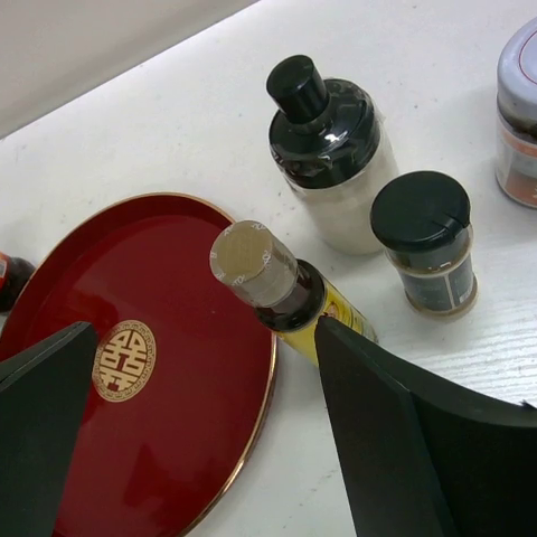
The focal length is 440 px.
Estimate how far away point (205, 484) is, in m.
0.295
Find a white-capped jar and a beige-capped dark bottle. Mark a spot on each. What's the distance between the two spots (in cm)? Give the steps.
White-capped jar: pixel (536, 67), depth ≈ 20.1 cm
Beige-capped dark bottle: pixel (288, 293), depth ≈ 18.4 cm
Offset across the image ≈ 15.7 cm
Depth offset = 20.1 - 18.4 = 1.7 cm
Straight-line distance = sqrt(offset across the image^2 + depth offset^2) = sqrt(15.7^2 + 1.7^2) = 15.8 cm
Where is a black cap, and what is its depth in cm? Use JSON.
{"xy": [422, 209], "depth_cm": 19.1}
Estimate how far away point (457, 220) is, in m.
0.183
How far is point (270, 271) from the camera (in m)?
0.168
